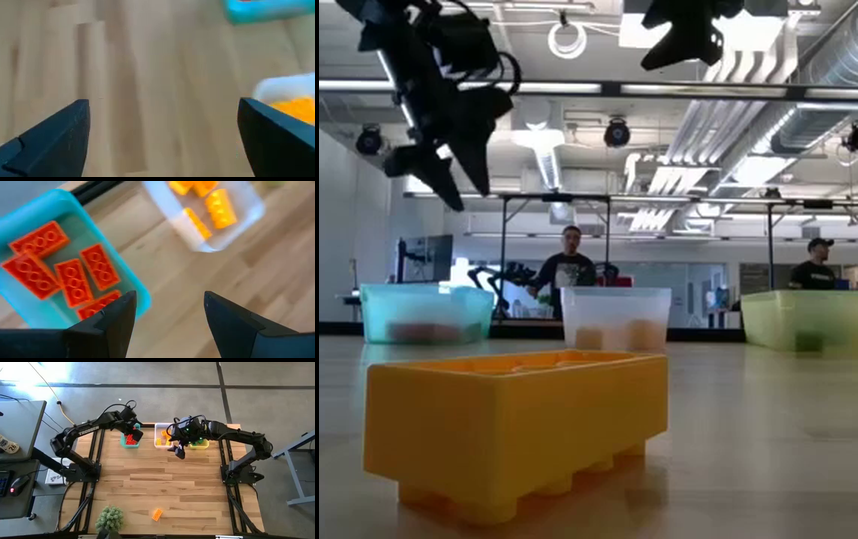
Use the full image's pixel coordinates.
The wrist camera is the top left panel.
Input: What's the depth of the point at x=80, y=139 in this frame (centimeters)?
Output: 9.4 centimeters
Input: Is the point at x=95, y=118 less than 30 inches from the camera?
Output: yes
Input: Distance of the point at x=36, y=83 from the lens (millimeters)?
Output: 424 millimeters
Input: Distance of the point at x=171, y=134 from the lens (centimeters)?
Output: 39.4 centimeters
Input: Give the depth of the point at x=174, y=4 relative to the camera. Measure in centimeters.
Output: 46.2 centimeters
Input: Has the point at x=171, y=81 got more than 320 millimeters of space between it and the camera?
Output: yes
